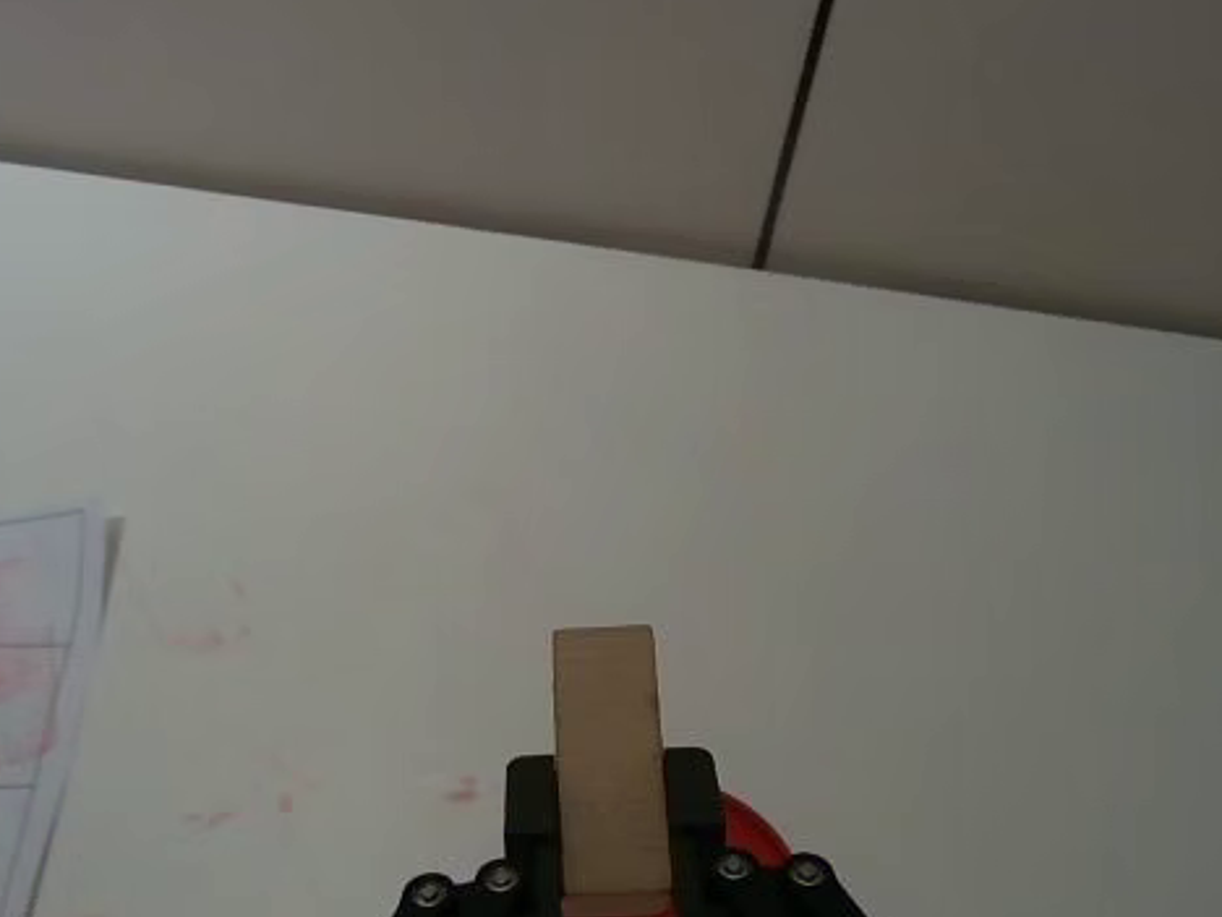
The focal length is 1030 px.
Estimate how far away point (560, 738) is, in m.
0.17
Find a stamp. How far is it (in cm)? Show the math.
Position in the image: (609, 764)
Endpoints: (557, 775), (662, 769)
Apparent size = sqrt((662 - 557)^2 + (775 - 769)^2) = 105 px
True size ≈ 1.7 cm
Distance from the camera = focal length * true size / apparent size = 1030 * 1.7 / 105 = 16.7 cm
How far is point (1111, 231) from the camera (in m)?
0.34
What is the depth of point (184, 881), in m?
0.23
